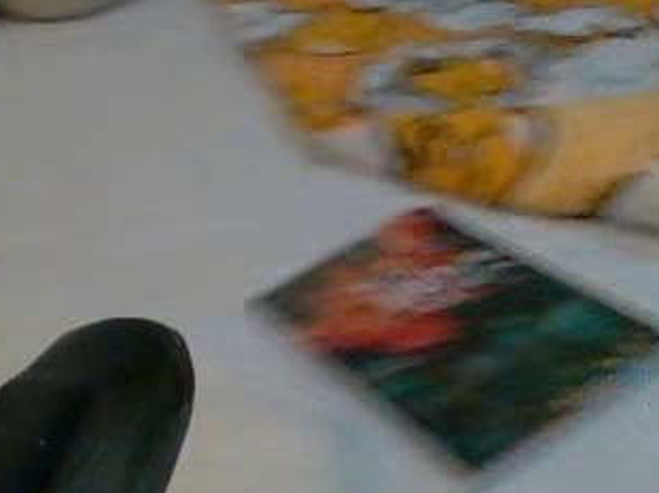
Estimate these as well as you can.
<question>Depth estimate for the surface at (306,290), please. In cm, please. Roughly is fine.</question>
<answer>51cm</answer>
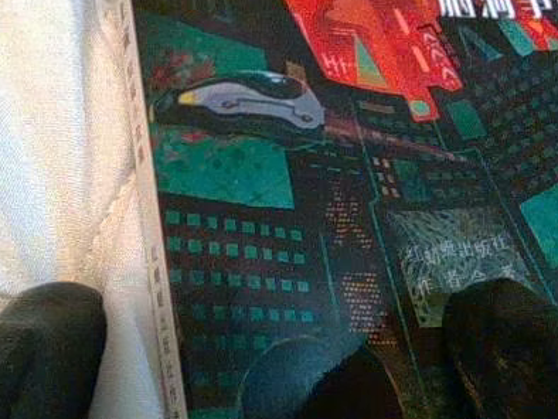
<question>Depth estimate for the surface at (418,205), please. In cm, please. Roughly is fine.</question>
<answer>11cm</answer>
